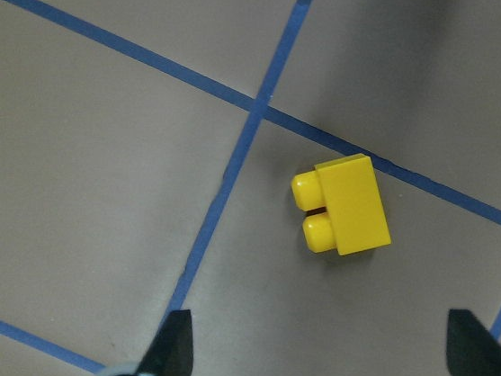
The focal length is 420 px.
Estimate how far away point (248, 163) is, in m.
0.313
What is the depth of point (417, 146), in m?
0.315
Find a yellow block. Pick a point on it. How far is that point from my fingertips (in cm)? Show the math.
Where the fingertips would meet: at (322, 315), depth ≈ 16.0 cm
Yellow block: at (343, 187), depth ≈ 28.4 cm
Forward = object depth - fingertip depth = 28.4 - 16.0 = 12.4 cm
Right of the fingertips ≈ 2.4 cm
Down from the fingertips ≈ -4.3 cm
Total distance = √(forward² + right² + down²) = √(12.4² + 2.4² + (-4.3)²) = 13.3 cm
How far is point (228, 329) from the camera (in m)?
0.324
